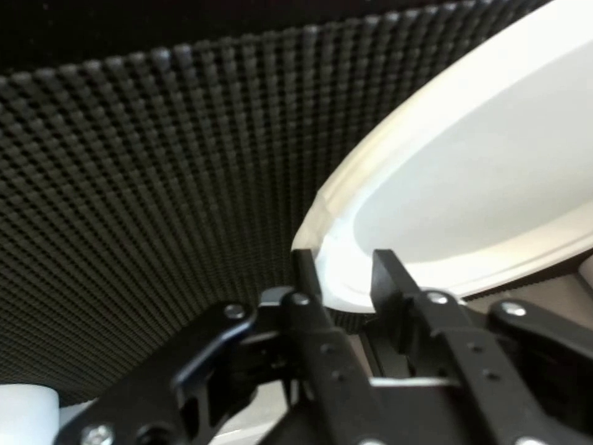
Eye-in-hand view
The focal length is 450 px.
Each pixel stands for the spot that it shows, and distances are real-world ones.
As the crow flies, the point at (210, 51) to the point at (16, 221) is 9 centimetres.
The real-world distance between the point at (41, 336) and the point at (264, 394) is approximately 19 centimetres.
Between the point at (234, 331) and the point at (582, 287), the distance is 41 centimetres.
The range from the camera to the point at (210, 51) is 11 centimetres.
The point at (16, 221) sits 14 centimetres from the camera.
Ranking the point at (321, 152) and the point at (41, 336) by depth, the farther comes out as the point at (41, 336).
Measured from the camera, the point at (264, 394) is 36 centimetres away.
The range from the camera to the point at (582, 287) is 42 centimetres.
